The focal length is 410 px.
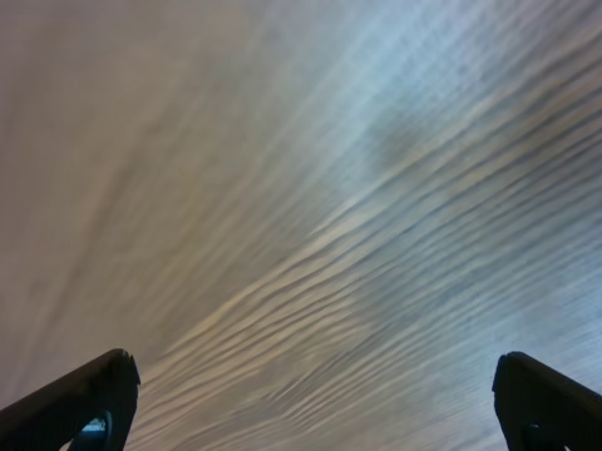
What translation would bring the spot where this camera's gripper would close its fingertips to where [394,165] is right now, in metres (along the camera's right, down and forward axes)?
(0.047, -0.066, 0.121)

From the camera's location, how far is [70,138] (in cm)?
29.5

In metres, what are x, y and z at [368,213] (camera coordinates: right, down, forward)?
(0.038, -0.007, 0.230)

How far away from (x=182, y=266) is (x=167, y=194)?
0.053 metres

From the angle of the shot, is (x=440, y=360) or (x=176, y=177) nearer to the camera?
(x=440, y=360)

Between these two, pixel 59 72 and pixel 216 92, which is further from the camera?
pixel 59 72

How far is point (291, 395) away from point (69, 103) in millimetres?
260

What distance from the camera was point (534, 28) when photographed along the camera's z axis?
173 millimetres

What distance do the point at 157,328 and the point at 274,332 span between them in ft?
0.345

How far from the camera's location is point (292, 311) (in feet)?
0.894

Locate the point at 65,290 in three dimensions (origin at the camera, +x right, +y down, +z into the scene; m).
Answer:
(-0.202, 0.055, 0.355)

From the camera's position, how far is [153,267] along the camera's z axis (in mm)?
306

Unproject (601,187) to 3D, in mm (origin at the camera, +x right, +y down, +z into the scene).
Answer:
(140, -18, 183)

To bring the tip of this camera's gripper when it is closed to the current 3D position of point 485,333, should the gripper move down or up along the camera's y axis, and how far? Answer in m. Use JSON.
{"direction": "down", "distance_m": 0.027}

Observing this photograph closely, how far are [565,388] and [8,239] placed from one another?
0.421 metres

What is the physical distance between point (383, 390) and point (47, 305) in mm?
304

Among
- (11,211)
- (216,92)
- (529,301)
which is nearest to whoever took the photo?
(529,301)

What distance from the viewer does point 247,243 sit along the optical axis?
268mm

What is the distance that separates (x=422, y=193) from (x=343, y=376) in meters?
0.139

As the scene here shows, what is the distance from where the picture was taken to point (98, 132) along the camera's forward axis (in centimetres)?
28.4

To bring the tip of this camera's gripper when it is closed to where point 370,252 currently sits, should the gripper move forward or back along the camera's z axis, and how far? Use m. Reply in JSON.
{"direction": "forward", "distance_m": 0.142}

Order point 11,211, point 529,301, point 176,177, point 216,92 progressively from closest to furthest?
1. point 529,301
2. point 216,92
3. point 176,177
4. point 11,211

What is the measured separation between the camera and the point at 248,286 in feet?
0.916

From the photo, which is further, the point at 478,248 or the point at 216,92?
the point at 216,92

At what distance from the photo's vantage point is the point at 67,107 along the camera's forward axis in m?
0.287

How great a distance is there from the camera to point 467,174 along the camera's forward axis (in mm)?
203

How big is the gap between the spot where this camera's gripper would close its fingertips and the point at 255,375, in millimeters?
227
